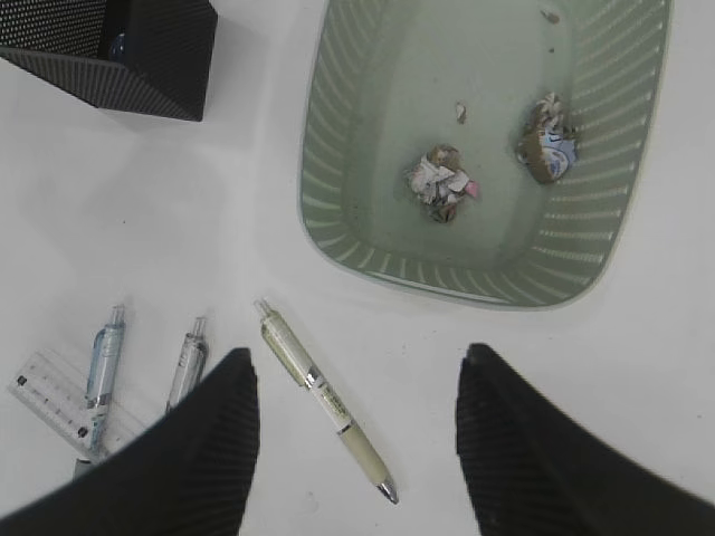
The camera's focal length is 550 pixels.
<question>I need the depth offset of the surface at (307, 401) relative to the surface at (642, 476), please. Answer in a sentence.</question>
<answer>The surface at (307, 401) is farther by 27.1 centimeters.</answer>
<question>How much is the distance from the cream pen near (325, 403) to the surface at (96, 143)? Tell me briefly.</question>
<answer>Somewhere around 22.0 centimeters.</answer>
<question>In this picture, how far from the camera is the cream pen near (325, 403)? Tell me briefly.</question>
<answer>Looks like 33.4 centimeters.</answer>
<question>How far from the camera would you say the surface at (158, 241) is? Answer in a sentence.</question>
<answer>Its depth is about 35.0 centimeters.</answer>
<question>What depth does the camera see the surface at (613, 343) at? Tell me briefly.</question>
<answer>About 33.5 centimeters.</answer>
<question>Depth to the surface at (647, 306), please. Tell me briefly.</question>
<answer>Close to 33.5 centimeters.</answer>
<question>What's the depth of the surface at (96, 143) in this frame? Tell me briefly.</question>
<answer>Around 35.4 centimeters.</answer>
<question>The surface at (149, 122): less than 20 centimeters from camera? Yes or no?</question>
<answer>No</answer>
